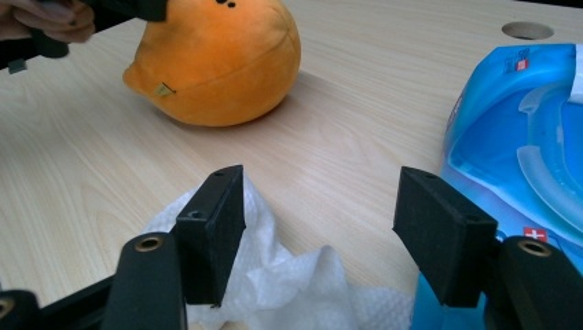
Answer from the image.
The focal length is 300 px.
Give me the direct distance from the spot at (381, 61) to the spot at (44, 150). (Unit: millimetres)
359 millimetres.
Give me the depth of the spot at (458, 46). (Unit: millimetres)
333 millimetres.
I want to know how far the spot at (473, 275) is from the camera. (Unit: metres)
0.071 metres.
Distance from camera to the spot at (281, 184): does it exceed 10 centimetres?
Yep.
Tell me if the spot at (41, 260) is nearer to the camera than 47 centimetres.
Yep.
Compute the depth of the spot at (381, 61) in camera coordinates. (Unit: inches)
13.0 inches.
